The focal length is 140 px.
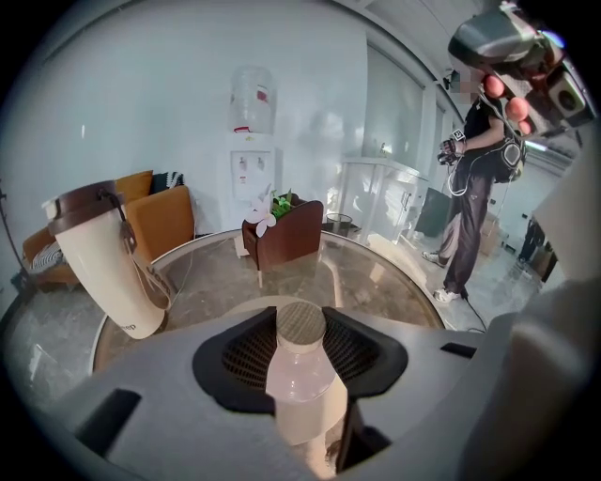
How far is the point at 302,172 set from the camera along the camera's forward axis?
1212 millimetres

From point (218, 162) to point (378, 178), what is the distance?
4.137ft

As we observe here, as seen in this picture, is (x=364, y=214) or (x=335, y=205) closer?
(x=364, y=214)

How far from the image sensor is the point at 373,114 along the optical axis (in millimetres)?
1213

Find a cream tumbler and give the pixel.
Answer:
(105, 269)

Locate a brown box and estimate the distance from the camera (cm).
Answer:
(286,236), 28.2 cm

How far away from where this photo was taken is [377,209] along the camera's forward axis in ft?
3.535

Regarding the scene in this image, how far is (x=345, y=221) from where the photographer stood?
4.526 feet

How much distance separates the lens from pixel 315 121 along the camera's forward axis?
1.029 meters

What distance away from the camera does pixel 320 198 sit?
1392mm

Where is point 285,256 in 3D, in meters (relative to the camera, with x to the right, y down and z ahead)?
(-0.031, 0.038, 0.308)

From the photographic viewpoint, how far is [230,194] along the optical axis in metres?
0.823

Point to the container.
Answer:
[302, 371]

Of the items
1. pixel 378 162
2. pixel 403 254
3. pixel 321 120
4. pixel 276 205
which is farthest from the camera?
pixel 403 254

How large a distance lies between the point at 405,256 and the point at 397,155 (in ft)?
4.758

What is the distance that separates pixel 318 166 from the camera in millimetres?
1235

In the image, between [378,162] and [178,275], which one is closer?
[178,275]

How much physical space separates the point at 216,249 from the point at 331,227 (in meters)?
1.267

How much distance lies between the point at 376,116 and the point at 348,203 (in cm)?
115.8

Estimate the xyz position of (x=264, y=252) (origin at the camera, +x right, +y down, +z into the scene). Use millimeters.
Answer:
(-69, 26, 266)

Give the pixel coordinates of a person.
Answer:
[482,187]
